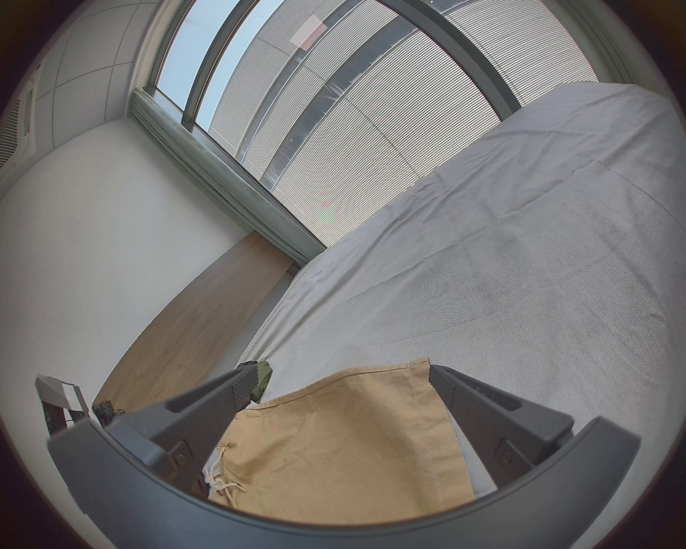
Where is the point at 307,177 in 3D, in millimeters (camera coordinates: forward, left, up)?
(1077, 220, 617)

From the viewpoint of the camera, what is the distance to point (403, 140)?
2.669 feet

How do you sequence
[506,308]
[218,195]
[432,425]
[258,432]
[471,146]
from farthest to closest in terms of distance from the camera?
[218,195] > [471,146] > [258,432] > [506,308] > [432,425]

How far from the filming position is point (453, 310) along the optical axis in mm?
197

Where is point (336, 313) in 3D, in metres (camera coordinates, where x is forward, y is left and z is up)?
(0.432, 0.015, -0.092)

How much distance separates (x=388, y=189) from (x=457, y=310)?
98.0cm

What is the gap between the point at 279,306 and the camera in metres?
0.992

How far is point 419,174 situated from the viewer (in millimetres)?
899

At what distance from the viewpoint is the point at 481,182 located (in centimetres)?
32.9

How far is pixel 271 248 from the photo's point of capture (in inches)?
51.98

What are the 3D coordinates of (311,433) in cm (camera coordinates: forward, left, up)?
(20.6, 4.3, -22.0)

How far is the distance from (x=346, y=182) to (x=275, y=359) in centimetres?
99.4

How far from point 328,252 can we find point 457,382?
40.89 inches

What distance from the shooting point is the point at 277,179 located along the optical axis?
1.140m

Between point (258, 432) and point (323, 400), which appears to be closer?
point (323, 400)

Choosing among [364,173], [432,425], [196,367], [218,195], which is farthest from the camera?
[218,195]

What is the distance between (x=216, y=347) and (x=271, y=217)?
866 millimetres

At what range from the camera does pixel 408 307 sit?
26.3 centimetres

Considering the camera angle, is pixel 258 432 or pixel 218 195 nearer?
pixel 258 432

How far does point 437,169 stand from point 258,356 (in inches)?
41.23

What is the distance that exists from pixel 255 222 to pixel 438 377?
4.549ft

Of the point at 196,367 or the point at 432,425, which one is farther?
the point at 196,367

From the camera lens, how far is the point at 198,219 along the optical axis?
3.571 feet
